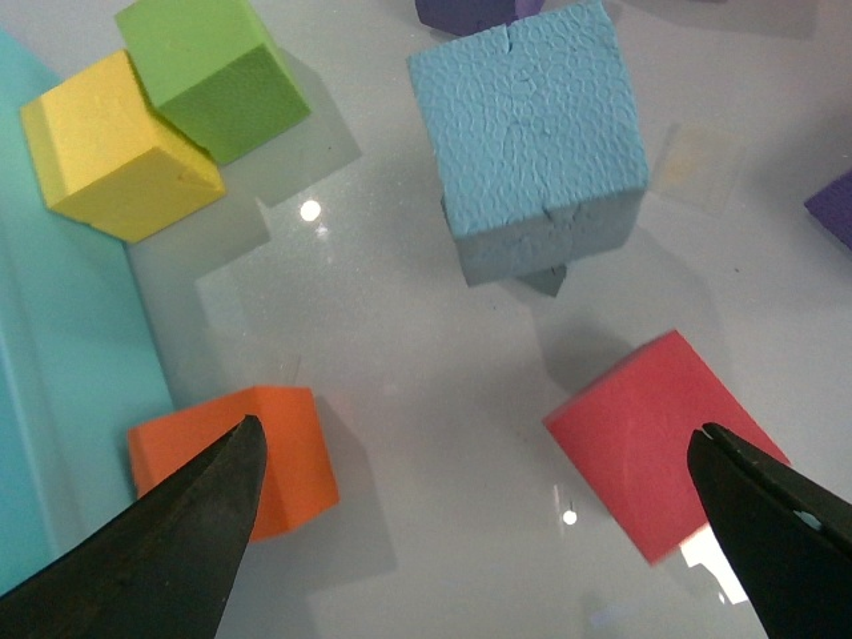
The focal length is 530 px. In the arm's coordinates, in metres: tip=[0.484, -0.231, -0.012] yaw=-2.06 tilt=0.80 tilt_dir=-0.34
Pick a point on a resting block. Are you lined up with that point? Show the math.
Resting block: at (626, 429)
Spot straight below the gripper: (486, 457)
Gap right in the picture ≈ 0.050 m
Gap up in the picture ≈ 0.008 m
Picture right, in the arm's axes = (cos(yaw), sin(yaw)) = (cos(-2.06), sin(-2.06)) = (-0.470, -0.883)
Picture up, in the arm's axes = (-sin(yaw), cos(yaw)) = (0.883, -0.470)
Move = gap right × picture right + gap up × picture up = 0.050 × (-0.470, -0.883) + 0.008 × (0.883, -0.470) = (-0.016, -0.048) m
Goal = tip + move = (0.484, -0.231) + (-0.016, -0.048) = (0.468, -0.279) m
Length of the move = √((-0.016)² + (-0.048)²) = 0.051 m
Lined up (within 0.02 m)? 0.051 ≥ 0.02, so no
